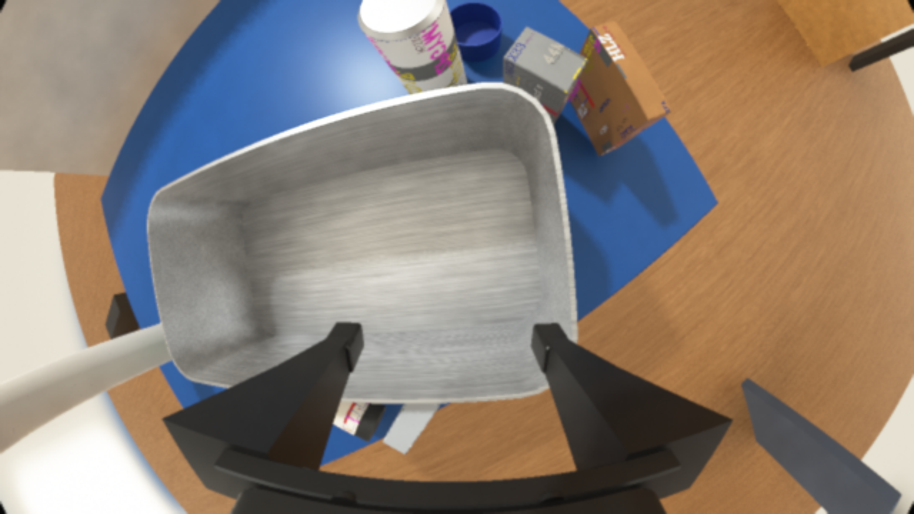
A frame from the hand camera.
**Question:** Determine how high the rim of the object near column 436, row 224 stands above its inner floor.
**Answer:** 130 mm

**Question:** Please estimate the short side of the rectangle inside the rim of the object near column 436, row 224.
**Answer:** 155 mm

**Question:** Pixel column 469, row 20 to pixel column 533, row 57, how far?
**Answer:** 147 mm

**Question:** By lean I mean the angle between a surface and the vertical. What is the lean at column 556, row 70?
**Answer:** 90 degrees

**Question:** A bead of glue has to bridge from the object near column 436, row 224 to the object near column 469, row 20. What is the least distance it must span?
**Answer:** 86 mm

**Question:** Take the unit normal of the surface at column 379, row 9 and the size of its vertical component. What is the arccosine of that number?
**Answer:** 0 degrees

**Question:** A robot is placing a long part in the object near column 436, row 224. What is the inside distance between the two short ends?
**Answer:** 313 mm

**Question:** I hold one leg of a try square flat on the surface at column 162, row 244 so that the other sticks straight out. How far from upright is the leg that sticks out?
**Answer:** 90 degrees

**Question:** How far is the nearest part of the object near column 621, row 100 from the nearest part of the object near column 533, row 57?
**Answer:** 13 mm

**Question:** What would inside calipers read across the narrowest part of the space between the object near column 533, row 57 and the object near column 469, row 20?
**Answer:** 41 mm

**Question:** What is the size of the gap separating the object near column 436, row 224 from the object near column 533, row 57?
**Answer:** 26 mm

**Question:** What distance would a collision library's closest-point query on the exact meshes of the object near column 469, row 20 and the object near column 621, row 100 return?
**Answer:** 71 mm

